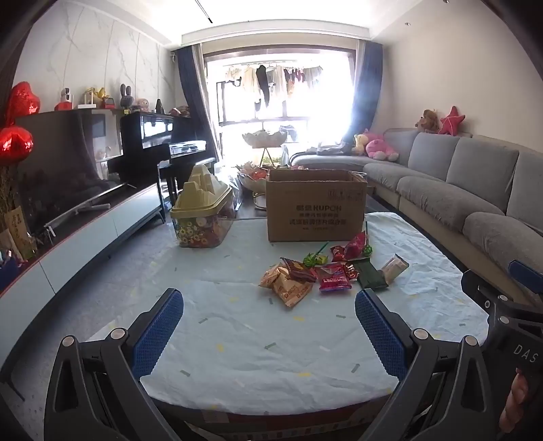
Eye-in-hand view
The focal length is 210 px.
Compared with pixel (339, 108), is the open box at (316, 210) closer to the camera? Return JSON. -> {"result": true}
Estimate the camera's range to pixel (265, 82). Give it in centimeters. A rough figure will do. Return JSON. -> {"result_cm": 282}
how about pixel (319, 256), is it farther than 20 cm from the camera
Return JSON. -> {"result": true}
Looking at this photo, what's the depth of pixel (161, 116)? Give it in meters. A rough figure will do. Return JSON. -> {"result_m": 1.80}
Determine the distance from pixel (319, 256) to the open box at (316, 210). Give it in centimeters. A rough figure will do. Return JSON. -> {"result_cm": 11}
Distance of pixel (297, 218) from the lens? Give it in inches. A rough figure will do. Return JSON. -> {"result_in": 19}
